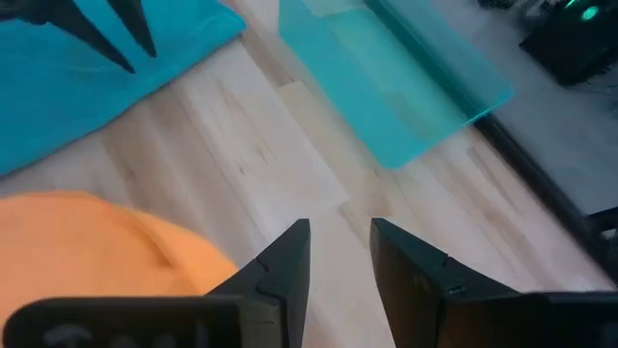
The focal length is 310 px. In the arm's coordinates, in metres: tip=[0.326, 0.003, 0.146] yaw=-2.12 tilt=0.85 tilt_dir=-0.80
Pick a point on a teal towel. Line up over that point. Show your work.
Teal towel: pixel (68, 90)
Where the gripper would land: (266, 285)
Gap right in the picture ≈ -0.191 m
Gap up in the picture ≈ 0.159 m
Picture right, in the arm's axes = (cos(yaw), sin(yaw)) = (cos(-2.12), sin(-2.12)) = (-0.522, -0.853)
Picture up, in the arm's axes = (-sin(yaw), cos(yaw)) = (0.853, -0.522)
Move = gap right × picture right + gap up × picture up = -0.191 × (-0.522, -0.853) + 0.159 × (0.853, -0.522) = (0.235, 0.080) m
Goal = tip + move = (0.326, 0.003) + (0.235, 0.080) = (0.561, 0.083) m
Length of the move = √(0.235² + 0.080²) = 0.248 m
Lined up before moving (within 0.02 m)? 0.248 ≥ 0.02, so no
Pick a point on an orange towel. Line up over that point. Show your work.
Orange towel: pixel (87, 247)
Where the gripper would land: (266, 285)
Gap right in the picture ≈ -0.134 m
Gap up in the picture ≈ 0.019 m
Picture right, in the arm's axes = (cos(yaw), sin(yaw)) = (cos(-2.12), sin(-2.12)) = (-0.522, -0.853)
Picture up, in the arm's axes = (-sin(yaw), cos(yaw)) = (0.853, -0.522)
Move = gap right × picture right + gap up × picture up = -0.134 × (-0.522, -0.853) + 0.019 × (0.853, -0.522) = (0.086, 0.104) m
Goal = tip + move = (0.326, 0.003) + (0.086, 0.104) = (0.412, 0.107) m
Length of the move = √(0.086² + 0.104²) = 0.135 m
Lined up before moving (within 0.02 m)? 0.135 ≥ 0.02, so no
